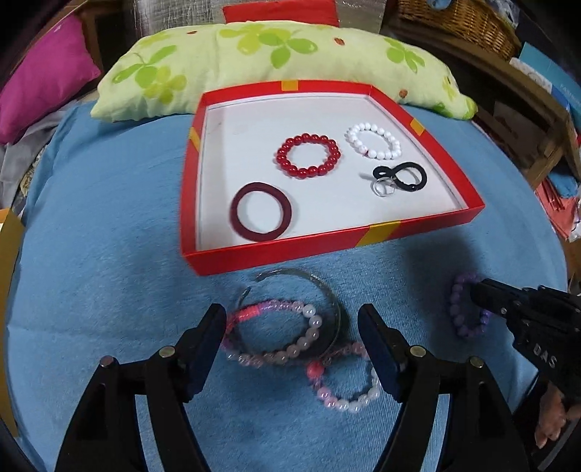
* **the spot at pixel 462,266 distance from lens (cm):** 15.4
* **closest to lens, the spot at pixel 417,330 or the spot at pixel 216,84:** spot at pixel 417,330
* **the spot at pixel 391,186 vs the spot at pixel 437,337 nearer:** spot at pixel 437,337
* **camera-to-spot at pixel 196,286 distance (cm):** 14.0
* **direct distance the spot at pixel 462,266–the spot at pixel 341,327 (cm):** 12.7
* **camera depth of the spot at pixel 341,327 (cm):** 13.0
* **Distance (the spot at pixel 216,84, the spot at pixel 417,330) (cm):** 36.8
